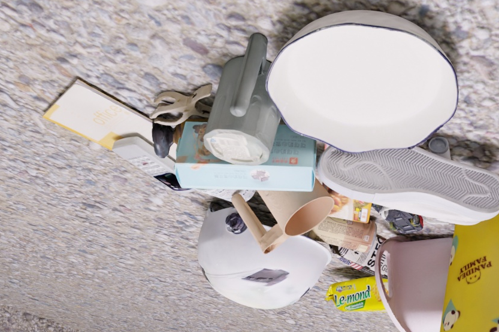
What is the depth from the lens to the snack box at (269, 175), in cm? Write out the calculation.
Edges: (176, 153), (316, 158)
Physical size across the line of sight ~ 18.0 cm
Size in the image = sqrt((316 - 176)**2 + (158 - 153)**2) = 140 px
Focal length ~ 550 px
Depth = focal length * physical size / size in the image = 550 * 18.0 / 140 = 70.7 cm
